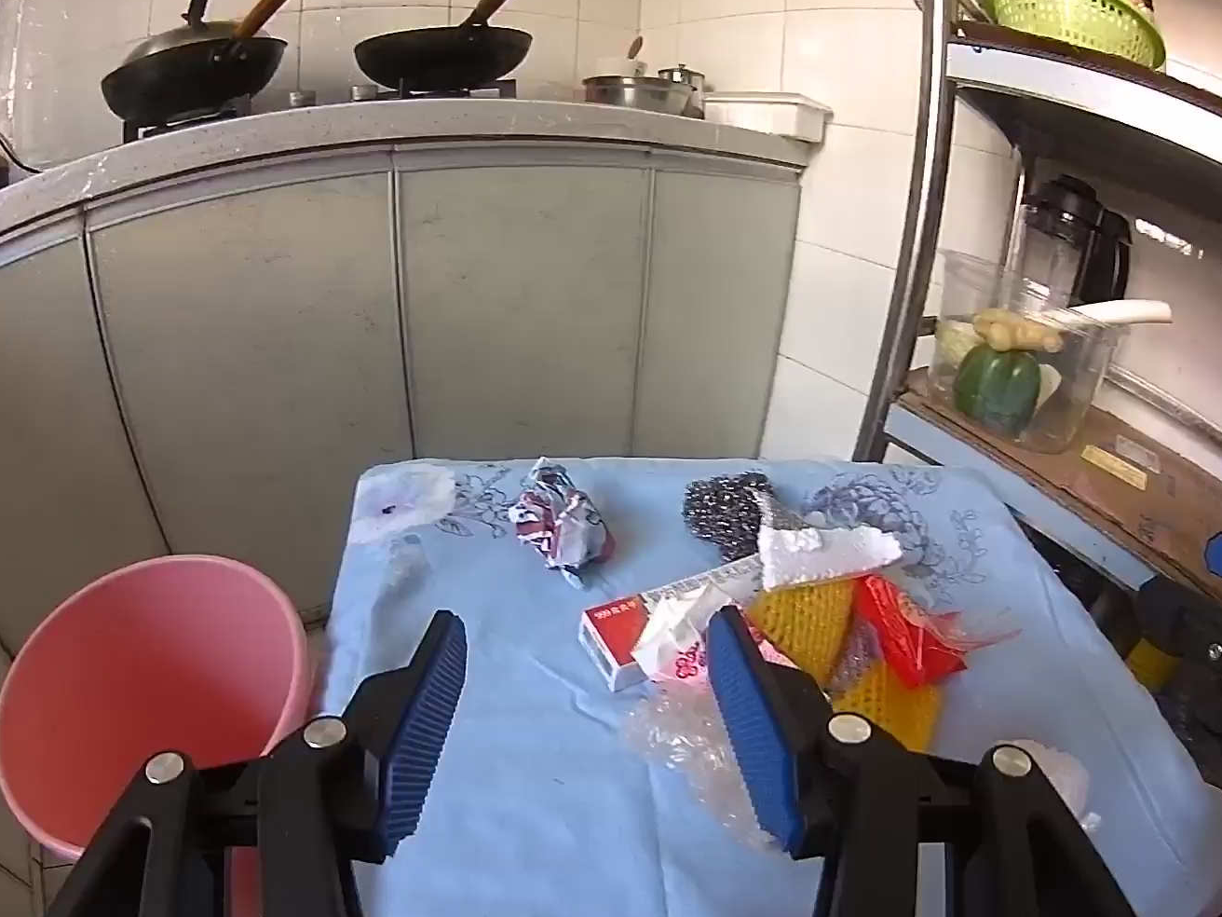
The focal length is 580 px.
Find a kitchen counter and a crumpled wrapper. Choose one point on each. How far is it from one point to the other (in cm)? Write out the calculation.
Kitchen counter: at (407, 134), depth ≈ 58.0 cm
Crumpled wrapper: at (561, 520), depth ≈ 32.2 cm
Gap across the image ≈ 48.5 cm
Depth gap = 58.0 - 32.2 = 25.8 cm
Total distance = √(gap across the image² + depth gap²) = √(48.5² + 25.8²) = 54.9 cm
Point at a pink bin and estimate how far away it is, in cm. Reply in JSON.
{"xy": [147, 674], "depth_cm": 31.2}
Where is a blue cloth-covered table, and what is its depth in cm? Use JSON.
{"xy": [521, 777], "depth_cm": 23.2}
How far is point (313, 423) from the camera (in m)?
0.706
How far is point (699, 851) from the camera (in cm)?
20.3
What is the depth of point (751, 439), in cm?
127.0
